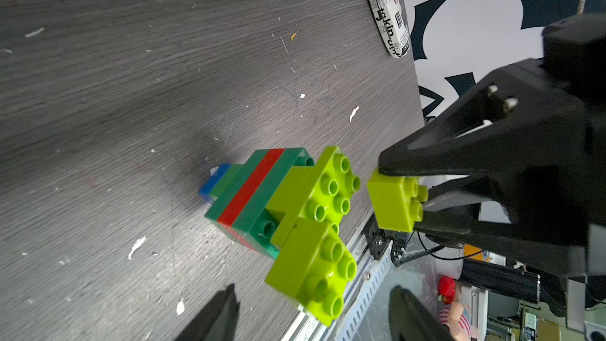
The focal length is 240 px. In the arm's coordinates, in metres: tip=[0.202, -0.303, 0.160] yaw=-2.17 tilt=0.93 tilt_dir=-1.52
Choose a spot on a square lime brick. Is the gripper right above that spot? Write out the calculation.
Square lime brick: at (394, 198)
Where the gripper would land: (309, 304)
Error right in the picture: about 0.053 m
Error up in the picture: about 0.035 m
Picture right, in the arm's axes = (cos(yaw), sin(yaw)) = (cos(-2.17), sin(-2.17)) = (-0.564, -0.826)
Picture up, in the arm's axes = (-sin(yaw), cos(yaw)) = (0.826, -0.564)
Move = error right * picture right + error up * picture up = 0.053 * (-0.564, -0.826) + 0.035 * (0.826, -0.564) = (-0.001, -0.064) m
New position = tip + move = (0.202, -0.303) + (-0.001, -0.064) = (0.201, -0.367) m
Length of the move = sqrt((-0.001)^2 + (-0.064)^2) = 0.064 m
Lined up (within 0.02 m)? 0.064 >= 0.02, so no
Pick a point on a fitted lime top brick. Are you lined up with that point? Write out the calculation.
Fitted lime top brick: at (312, 274)
Where the gripper would land: (309, 304)
Error right in the picture: about 0.002 m
Error up in the picture: about 0.010 m
Picture right, in the arm's axes = (cos(yaw), sin(yaw)) = (cos(-2.17), sin(-2.17)) = (-0.564, -0.826)
Picture up, in the arm's axes = (-sin(yaw), cos(yaw)) = (0.826, -0.564)
Move = error right * picture right + error up * picture up = 0.002 * (-0.564, -0.826) + 0.010 * (0.826, -0.564) = (0.007, -0.007) m
New position = tip + move = (0.202, -0.303) + (0.007, -0.007) = (0.209, -0.310) m
Length of the move = sqrt(0.007^2 + (-0.007)^2) = 0.010 m
Lined up (within 0.02 m)? 0.010 < 0.02, so yes
